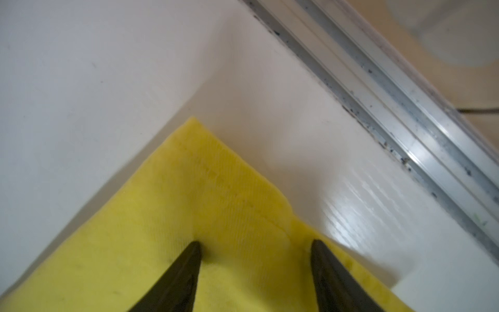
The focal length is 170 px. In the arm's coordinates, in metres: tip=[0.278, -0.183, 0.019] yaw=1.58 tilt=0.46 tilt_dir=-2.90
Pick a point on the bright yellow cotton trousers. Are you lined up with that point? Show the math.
Bright yellow cotton trousers: at (195, 194)
Where the gripper would land: (253, 253)
Offset right in the image ≈ -0.035 m
Offset up in the image ≈ 0.028 m
Image right, in the arm's axes = (cos(yaw), sin(yaw)) = (cos(1.58), sin(1.58)) = (-0.009, 1.000)
Image up, in the arm's axes = (-sin(yaw), cos(yaw)) = (-1.000, -0.009)
Move = offset right × image right + offset up × image up = -0.035 × (-0.009, 1.000) + 0.028 × (-1.000, -0.009) = (-0.028, -0.035) m
Target = tip + move = (0.278, -0.183) + (-0.028, -0.035) = (0.250, -0.218) m
Distance to move = √((-0.028)² + (-0.035)²) = 0.045 m
Lined up (within 0.02 m)? 0.045 ≥ 0.02, so no
